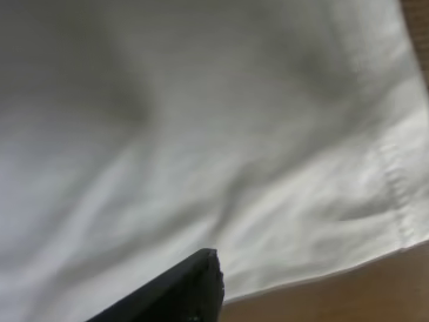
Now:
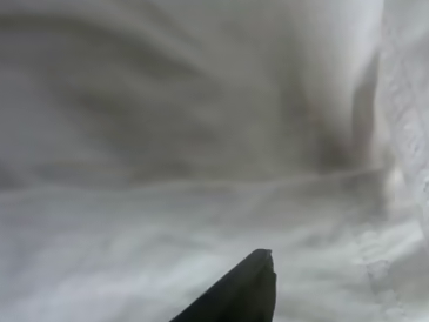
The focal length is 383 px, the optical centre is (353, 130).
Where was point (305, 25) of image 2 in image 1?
out of view
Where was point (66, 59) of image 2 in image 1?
out of view
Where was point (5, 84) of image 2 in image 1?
out of view
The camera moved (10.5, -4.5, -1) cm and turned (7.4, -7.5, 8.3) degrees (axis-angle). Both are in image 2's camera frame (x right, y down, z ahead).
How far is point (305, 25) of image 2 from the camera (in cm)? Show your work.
Same point in image 1: out of view, so can't triangulate
Depth by eye ≈ 10.5 cm
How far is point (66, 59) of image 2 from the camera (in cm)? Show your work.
Same point in image 1: out of view, so can't triangulate
Depth by eye ≈ 10.9 cm
